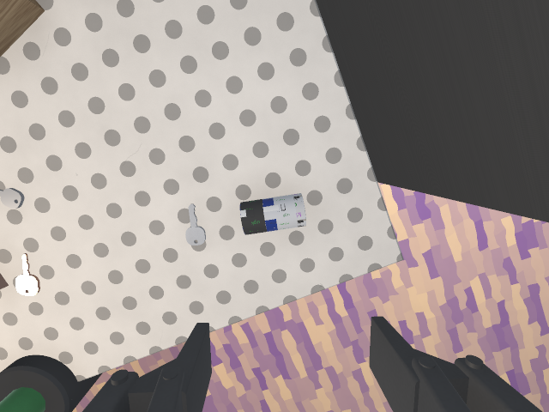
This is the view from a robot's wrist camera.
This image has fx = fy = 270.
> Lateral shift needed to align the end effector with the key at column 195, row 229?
Left: 8.4 cm.
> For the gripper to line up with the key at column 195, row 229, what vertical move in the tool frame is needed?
Up: 0.7 cm.
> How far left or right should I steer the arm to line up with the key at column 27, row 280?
Left: 26.9 cm.
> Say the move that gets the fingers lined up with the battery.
Left: 0.3 cm, then up: 2.9 cm.
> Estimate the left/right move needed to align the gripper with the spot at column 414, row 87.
Right: 21.7 cm.
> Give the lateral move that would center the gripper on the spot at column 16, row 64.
Left: 24.8 cm.
